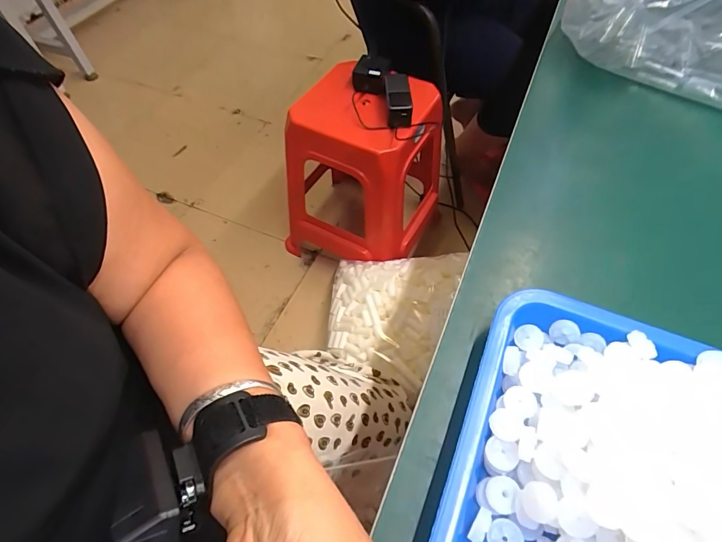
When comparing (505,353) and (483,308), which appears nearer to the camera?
(505,353)

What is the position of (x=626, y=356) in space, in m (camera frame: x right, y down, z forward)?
(0.187, 0.060, 0.282)

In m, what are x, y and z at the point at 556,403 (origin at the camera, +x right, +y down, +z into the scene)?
(0.132, 0.089, 0.269)

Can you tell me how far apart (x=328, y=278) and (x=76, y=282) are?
102.3 centimetres

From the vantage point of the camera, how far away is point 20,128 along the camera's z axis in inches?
7.51

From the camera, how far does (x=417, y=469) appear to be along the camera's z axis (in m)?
0.28

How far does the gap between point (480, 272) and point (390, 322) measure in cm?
58.5

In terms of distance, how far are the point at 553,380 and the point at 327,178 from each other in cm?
135.6

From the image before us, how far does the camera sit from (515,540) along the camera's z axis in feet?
0.80

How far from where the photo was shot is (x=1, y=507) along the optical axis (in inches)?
7.20

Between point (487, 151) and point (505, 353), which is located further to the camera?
point (487, 151)

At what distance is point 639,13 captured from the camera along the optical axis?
0.49 meters

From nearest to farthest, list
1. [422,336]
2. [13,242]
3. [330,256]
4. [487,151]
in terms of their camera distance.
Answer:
1. [13,242]
2. [422,336]
3. [330,256]
4. [487,151]

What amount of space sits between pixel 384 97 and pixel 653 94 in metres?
0.59

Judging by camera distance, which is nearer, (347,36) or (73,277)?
(73,277)

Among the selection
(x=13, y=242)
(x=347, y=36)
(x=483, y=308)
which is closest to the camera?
(x=13, y=242)

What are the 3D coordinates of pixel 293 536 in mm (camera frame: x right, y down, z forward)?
(-29, 116, 175)

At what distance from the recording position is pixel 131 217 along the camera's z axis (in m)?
0.26

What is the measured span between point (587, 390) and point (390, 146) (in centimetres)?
73.3

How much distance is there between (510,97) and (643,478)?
1164 millimetres

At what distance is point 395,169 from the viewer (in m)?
0.96

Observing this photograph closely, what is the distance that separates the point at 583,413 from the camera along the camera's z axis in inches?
10.27

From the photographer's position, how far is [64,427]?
0.679 ft
